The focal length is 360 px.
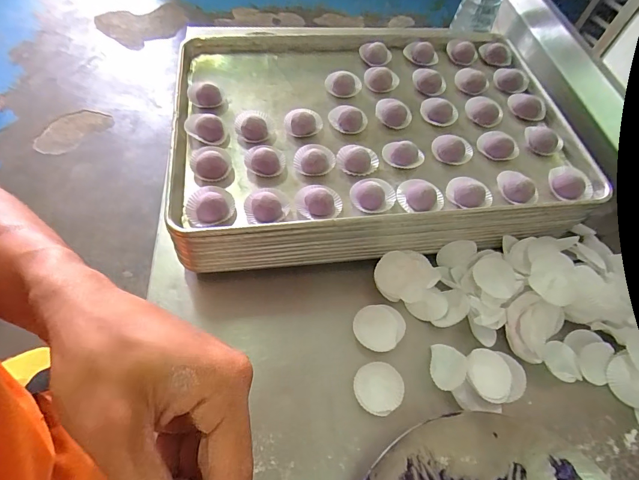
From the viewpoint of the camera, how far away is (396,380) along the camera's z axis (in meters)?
0.448

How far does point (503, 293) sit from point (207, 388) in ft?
1.521

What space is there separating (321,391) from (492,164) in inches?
16.35

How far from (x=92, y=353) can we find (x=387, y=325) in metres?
0.391

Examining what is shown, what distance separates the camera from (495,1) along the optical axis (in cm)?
75.2

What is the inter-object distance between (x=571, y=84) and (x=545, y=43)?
0.143 meters

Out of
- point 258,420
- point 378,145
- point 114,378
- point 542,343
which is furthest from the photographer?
point 378,145

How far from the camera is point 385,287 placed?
517 millimetres

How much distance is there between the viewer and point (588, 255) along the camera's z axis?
54.2 cm

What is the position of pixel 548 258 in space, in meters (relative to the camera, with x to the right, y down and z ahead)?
(0.324, 0.027, 0.516)

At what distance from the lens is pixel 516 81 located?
26.20 inches

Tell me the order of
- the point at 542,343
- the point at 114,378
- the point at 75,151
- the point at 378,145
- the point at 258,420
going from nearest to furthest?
the point at 114,378 < the point at 258,420 < the point at 542,343 < the point at 378,145 < the point at 75,151

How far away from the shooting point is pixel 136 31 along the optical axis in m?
2.095

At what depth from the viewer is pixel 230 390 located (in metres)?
0.156

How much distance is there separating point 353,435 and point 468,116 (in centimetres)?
52.3

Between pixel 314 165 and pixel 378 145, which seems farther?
pixel 378 145

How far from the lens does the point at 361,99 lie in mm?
613

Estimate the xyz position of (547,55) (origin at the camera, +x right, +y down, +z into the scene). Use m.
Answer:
(0.528, -0.428, 0.844)

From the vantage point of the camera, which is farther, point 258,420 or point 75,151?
point 75,151

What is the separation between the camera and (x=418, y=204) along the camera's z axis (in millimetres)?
485

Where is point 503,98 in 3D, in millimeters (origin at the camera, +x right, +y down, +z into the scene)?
(331, -254, 655)

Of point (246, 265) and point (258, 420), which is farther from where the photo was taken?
point (246, 265)

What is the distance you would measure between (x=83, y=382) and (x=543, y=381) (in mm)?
537
